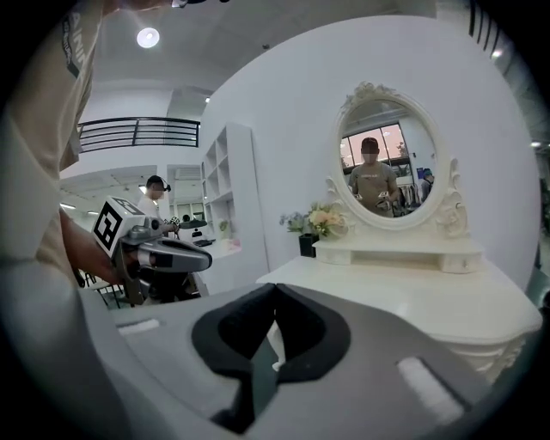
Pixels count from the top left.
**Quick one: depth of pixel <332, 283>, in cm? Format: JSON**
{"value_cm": 43.6}

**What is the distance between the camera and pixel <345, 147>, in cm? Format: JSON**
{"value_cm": 59.0}

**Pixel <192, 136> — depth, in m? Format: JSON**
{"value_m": 2.712}

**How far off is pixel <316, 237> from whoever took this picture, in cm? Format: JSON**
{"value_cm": 72.1}

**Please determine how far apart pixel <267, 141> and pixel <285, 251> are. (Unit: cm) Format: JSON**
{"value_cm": 94.6}

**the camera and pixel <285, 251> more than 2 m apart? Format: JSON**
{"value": false}

